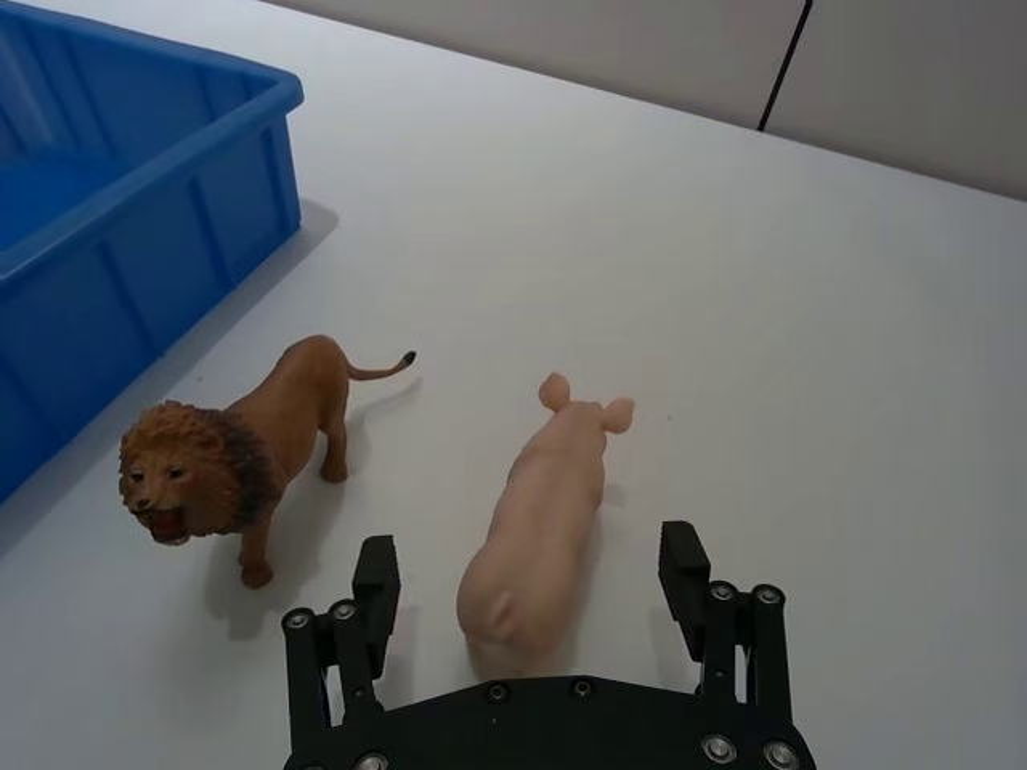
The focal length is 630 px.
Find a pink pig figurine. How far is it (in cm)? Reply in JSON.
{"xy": [519, 592], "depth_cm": 16.3}
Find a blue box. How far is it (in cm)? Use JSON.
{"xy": [148, 180], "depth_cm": 21.4}
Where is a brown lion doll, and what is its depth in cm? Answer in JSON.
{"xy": [204, 472], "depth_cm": 14.8}
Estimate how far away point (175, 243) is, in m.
0.239
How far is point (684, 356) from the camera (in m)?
0.286
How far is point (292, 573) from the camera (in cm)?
20.0
